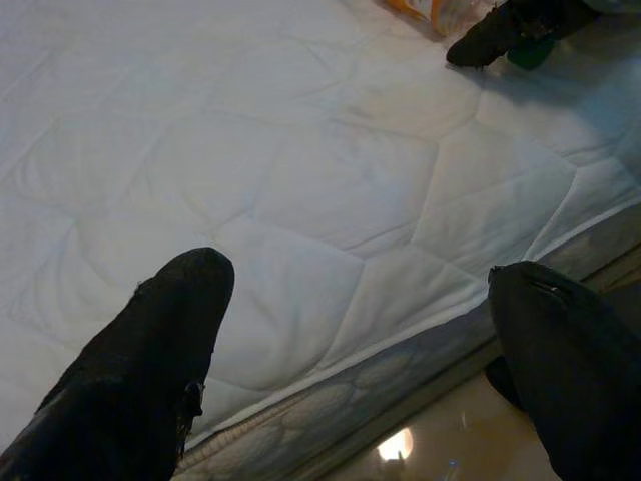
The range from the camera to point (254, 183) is 0.325 meters.
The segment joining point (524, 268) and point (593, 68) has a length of 0.348 meters.
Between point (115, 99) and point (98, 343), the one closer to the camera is point (98, 343).
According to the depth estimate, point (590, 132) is 0.338 meters from the camera.
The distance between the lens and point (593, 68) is 0.350 meters.
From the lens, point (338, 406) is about 0.369 meters away.
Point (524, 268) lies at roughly 0.094 meters from the camera.
